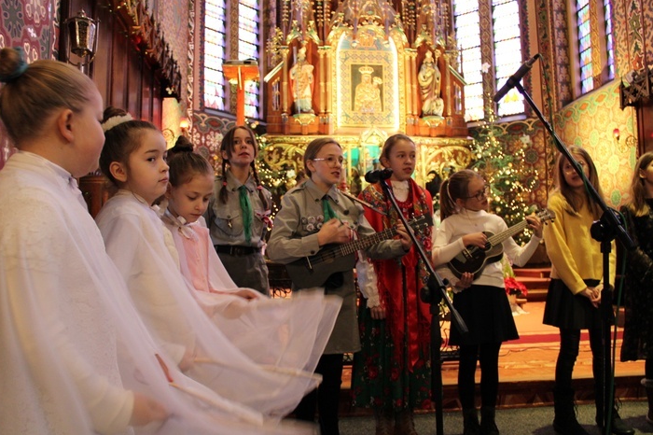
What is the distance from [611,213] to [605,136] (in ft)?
27.1

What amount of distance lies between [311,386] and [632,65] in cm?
849

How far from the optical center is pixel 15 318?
35.4 inches

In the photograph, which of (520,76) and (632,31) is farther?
(632,31)

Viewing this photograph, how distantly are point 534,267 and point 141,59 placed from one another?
7.90 m

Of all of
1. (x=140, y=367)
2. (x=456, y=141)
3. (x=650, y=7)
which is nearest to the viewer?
(x=140, y=367)

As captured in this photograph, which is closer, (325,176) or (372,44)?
(325,176)

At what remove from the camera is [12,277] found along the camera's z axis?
3.00ft

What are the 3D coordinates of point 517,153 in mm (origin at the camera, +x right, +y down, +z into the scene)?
(3870, -1296, 10923)

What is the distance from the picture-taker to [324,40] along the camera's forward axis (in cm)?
1134

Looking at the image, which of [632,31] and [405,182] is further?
[632,31]

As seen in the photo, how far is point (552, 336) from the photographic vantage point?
5.12 meters

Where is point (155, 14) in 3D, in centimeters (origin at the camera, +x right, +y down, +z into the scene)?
(-199, -236, 624)

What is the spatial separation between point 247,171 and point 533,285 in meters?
6.98

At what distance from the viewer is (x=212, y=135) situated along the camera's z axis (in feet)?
34.6

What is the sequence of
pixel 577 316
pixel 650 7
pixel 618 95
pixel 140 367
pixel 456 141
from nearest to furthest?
pixel 140 367 < pixel 577 316 < pixel 650 7 < pixel 618 95 < pixel 456 141

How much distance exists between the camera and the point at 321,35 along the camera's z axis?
11.5 metres

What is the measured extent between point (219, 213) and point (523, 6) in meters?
10.8

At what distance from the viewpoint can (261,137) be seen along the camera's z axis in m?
10.3

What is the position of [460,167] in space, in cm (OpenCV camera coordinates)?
(271, -101, 1091)

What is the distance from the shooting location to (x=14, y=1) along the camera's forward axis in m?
2.15

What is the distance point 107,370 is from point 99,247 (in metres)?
0.27

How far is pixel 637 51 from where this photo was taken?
7803 millimetres
